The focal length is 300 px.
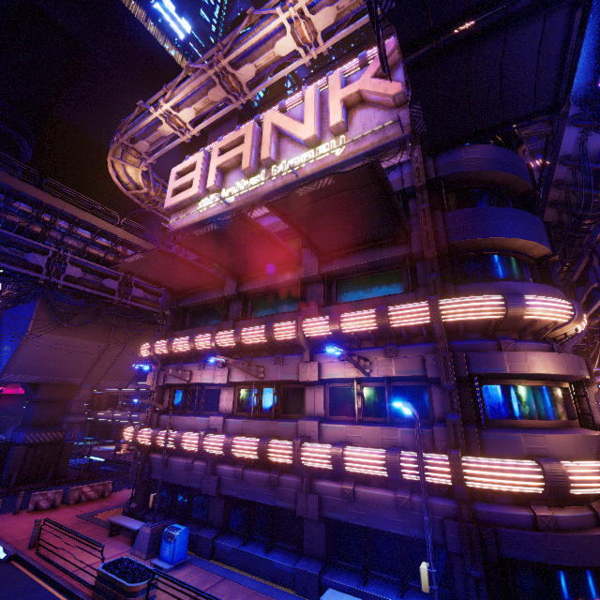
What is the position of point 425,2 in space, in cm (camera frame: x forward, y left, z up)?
(762, -318, 756)

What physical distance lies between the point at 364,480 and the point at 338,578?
3226mm

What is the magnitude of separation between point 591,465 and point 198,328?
16455 millimetres

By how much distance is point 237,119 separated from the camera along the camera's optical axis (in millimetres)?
24969

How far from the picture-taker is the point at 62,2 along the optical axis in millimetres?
50219

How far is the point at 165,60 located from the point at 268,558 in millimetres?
87070

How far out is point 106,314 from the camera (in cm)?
2470

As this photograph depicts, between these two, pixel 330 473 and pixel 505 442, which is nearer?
pixel 505 442

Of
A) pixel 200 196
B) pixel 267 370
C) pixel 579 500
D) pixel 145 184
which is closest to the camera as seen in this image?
pixel 579 500

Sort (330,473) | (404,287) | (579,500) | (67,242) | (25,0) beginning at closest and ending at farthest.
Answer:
(579,500) → (330,473) → (404,287) → (67,242) → (25,0)

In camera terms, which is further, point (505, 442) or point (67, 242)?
point (67, 242)

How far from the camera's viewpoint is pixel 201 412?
51.6ft

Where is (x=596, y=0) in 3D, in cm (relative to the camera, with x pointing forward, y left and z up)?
(678, -670, 677)

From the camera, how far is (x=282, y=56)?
16625 millimetres

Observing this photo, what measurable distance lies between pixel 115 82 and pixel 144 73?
20.6 ft

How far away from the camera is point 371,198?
1017 cm

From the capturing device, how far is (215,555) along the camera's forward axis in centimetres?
1226

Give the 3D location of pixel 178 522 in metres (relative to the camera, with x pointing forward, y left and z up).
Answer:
(14.07, 5.69, -10.44)

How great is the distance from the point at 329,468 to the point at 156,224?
229ft

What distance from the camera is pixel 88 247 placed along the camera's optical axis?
23.8 meters

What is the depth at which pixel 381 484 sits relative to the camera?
10.0m

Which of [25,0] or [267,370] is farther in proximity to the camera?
[25,0]

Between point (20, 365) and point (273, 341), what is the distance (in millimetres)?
23164
